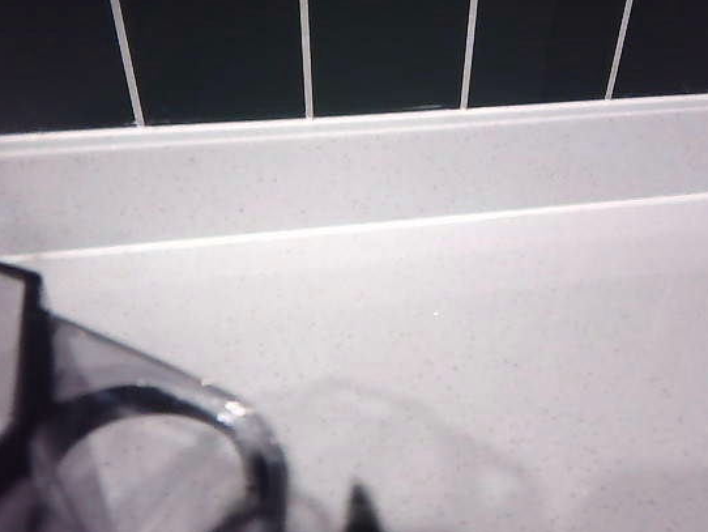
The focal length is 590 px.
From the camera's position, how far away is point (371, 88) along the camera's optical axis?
282mm

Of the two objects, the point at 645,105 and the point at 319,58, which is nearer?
the point at 319,58

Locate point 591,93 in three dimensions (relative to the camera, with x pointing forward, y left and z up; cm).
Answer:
(30.5, -12.1, 8.8)

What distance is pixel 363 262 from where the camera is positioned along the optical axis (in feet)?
0.919

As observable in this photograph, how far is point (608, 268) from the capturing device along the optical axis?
0.276 metres

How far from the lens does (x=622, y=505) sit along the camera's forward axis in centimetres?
17.1

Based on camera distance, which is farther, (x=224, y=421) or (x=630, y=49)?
(x=630, y=49)

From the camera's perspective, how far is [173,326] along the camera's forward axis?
0.789ft

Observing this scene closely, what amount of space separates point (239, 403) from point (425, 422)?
0.064m

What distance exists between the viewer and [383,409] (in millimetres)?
203

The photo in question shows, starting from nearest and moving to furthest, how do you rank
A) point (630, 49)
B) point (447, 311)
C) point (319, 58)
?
1. point (447, 311)
2. point (319, 58)
3. point (630, 49)

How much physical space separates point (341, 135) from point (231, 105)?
0.052 meters

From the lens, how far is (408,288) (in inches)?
10.35

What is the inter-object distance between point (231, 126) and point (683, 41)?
9.01 inches

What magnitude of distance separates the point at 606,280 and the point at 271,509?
180mm

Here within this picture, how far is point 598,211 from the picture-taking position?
0.322 m

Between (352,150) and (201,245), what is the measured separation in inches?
3.40

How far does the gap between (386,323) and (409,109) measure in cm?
11.3

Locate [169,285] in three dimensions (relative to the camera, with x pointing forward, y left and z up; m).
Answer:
(0.264, 0.082, -0.009)

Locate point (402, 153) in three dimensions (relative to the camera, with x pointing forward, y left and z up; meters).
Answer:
(0.287, -0.024, 0.054)

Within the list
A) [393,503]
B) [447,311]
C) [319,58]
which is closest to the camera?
[393,503]

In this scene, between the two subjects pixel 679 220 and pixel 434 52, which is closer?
pixel 434 52

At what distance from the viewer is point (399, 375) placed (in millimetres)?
216
